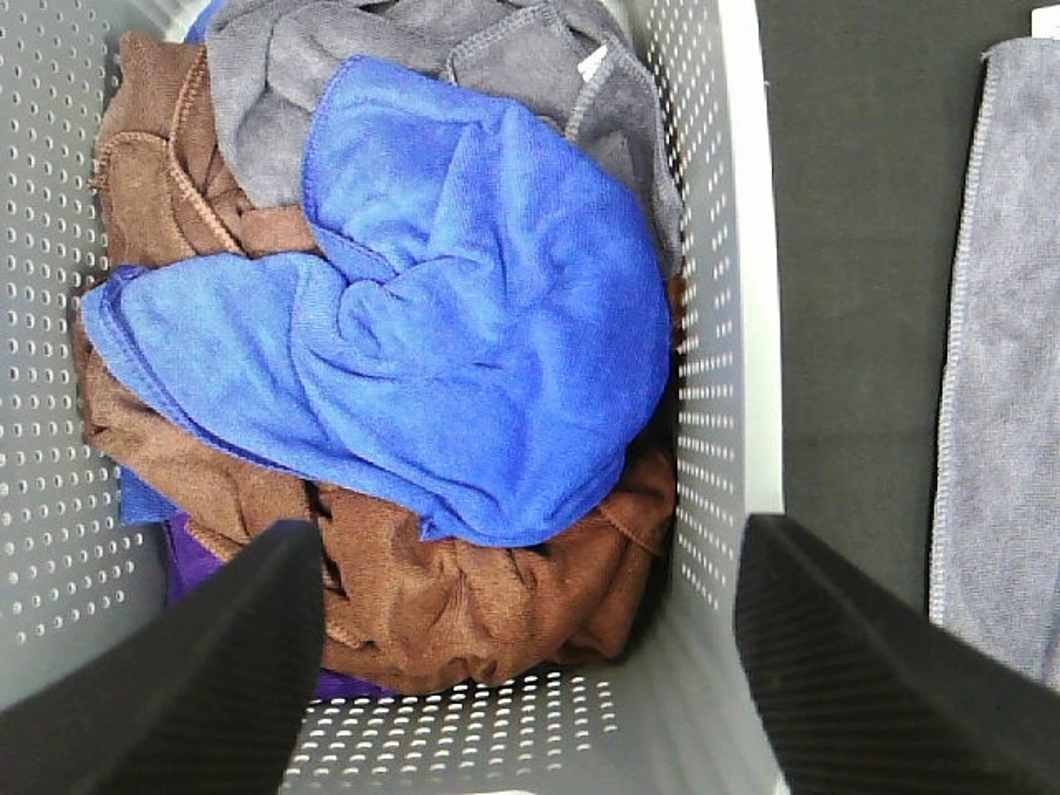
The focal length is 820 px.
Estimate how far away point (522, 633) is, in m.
0.326
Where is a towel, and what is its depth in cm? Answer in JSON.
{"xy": [277, 50], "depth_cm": 33.1}
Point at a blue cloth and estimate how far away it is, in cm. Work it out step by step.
Location: (461, 368)
Endpoints: (315, 479), (482, 94)
Span in the image = sqrt((482 - 315)^2 + (479 - 94)^2) = 420 px
True span ≈ 17.0 cm
Depth = focal length * true span / span in the image = 820 * 17.0 / 420 = 33.2 cm
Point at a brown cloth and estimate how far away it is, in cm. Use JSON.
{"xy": [424, 616], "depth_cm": 32.7}
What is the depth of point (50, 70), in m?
0.322
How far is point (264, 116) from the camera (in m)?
0.341
